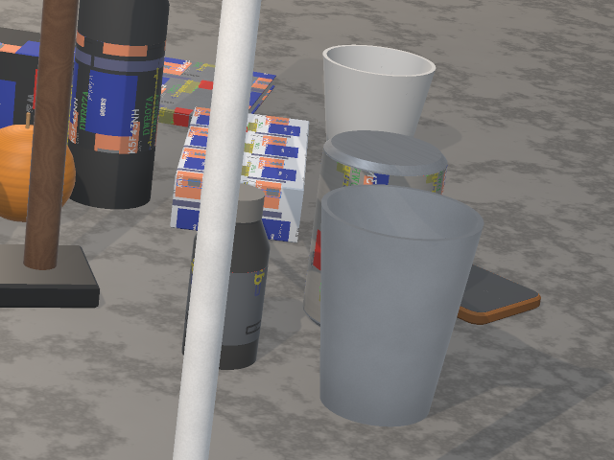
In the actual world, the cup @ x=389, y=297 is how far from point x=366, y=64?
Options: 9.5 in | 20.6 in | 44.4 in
20.6 in

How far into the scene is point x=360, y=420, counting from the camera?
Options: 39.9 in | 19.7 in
39.9 in

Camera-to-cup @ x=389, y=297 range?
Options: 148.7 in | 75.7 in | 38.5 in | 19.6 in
38.5 in

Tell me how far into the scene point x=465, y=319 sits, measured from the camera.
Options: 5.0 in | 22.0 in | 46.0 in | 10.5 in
46.0 in

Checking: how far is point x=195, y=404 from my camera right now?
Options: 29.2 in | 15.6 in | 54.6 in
29.2 in

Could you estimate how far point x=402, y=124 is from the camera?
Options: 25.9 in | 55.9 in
55.9 in

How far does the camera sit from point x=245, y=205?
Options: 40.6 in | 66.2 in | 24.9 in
40.6 in

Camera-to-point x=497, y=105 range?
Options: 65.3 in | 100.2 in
65.3 in

